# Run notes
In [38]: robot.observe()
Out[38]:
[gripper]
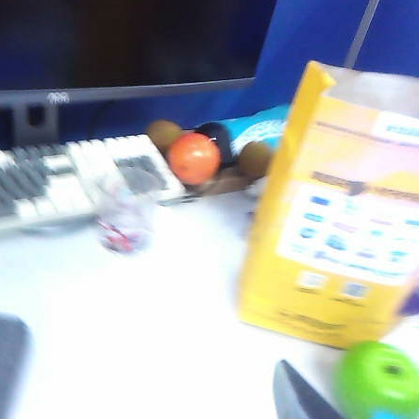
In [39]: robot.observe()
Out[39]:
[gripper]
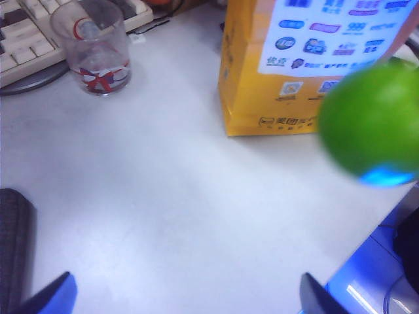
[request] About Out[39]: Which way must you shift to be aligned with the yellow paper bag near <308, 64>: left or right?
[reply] Pretty sure it's right.
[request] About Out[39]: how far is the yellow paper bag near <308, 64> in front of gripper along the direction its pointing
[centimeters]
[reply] 21.5 centimeters or so.
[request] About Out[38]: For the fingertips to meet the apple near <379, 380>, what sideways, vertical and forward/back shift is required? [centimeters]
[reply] Should be 20.8 centimeters to the right, 24.7 centimeters down and 18.8 centimeters forward.
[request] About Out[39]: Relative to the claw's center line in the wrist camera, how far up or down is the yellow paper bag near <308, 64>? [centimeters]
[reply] Just 2.2 centimeters up.
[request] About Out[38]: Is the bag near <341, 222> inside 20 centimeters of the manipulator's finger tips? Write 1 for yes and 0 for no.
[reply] 0
